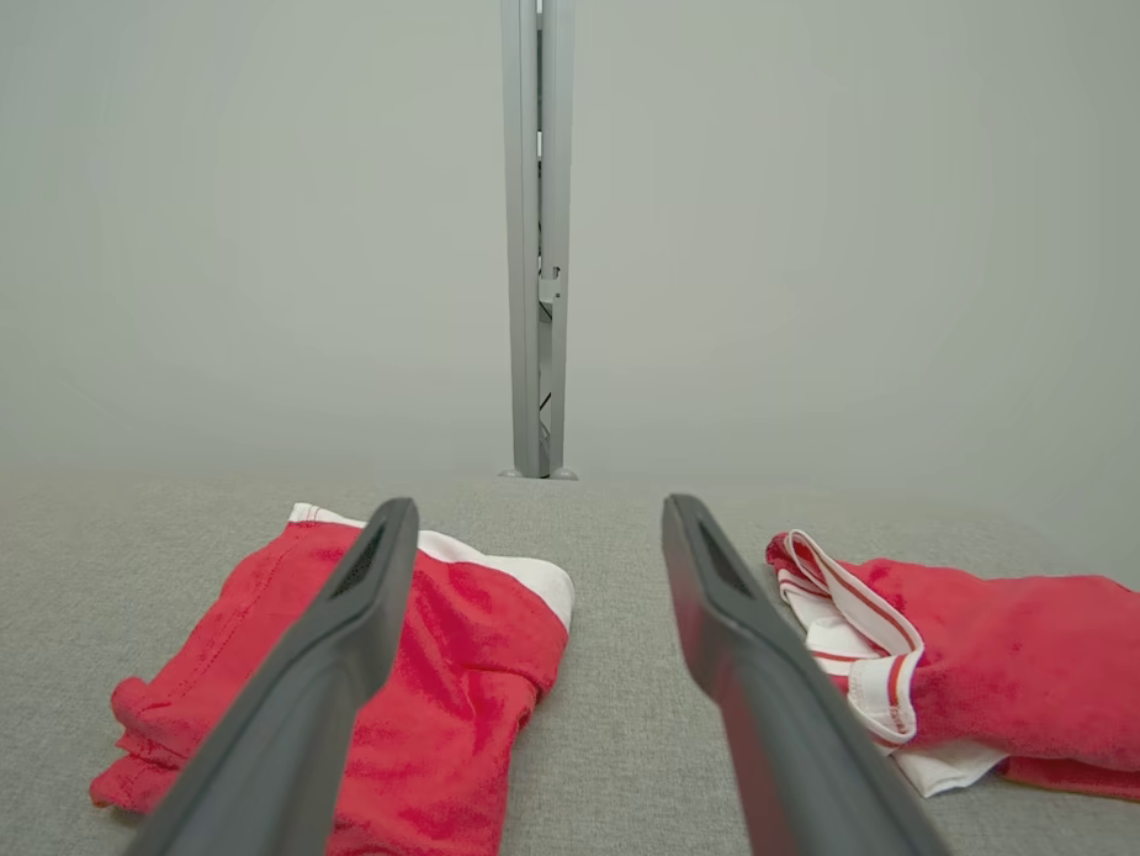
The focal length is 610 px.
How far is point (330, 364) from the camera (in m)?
0.776
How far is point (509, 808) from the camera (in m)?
0.225
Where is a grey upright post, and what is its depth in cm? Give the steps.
Pixel: (531, 216)
Edges: (507, 223), (570, 223)
Apparent size = 570 - 507 = 63 px
Actual size ≈ 7.2 cm
Distance from the camera = focal length * actual size / apparent size = 610 * 7.2 / 63 = 69.7 cm
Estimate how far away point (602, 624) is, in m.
0.316
